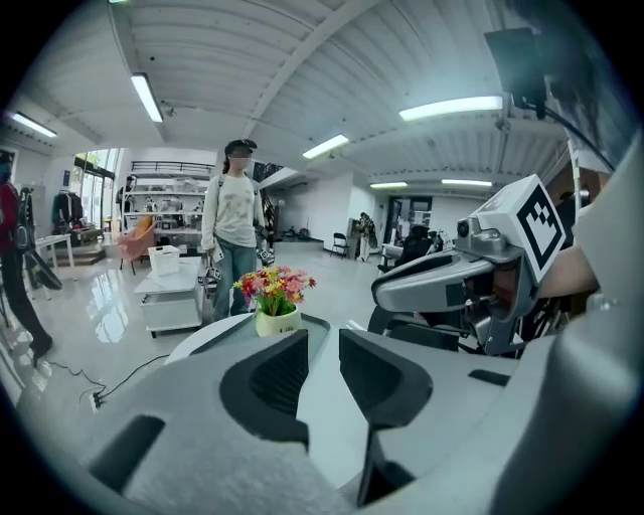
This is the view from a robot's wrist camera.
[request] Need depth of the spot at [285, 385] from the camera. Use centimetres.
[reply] 7.4
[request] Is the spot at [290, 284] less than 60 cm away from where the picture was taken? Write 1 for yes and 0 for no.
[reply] 1
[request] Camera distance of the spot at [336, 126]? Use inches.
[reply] 93.3
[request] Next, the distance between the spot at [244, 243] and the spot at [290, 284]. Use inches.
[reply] 36.4
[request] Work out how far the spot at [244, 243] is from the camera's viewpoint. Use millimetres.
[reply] 1087
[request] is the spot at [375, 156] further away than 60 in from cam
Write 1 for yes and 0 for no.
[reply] 1
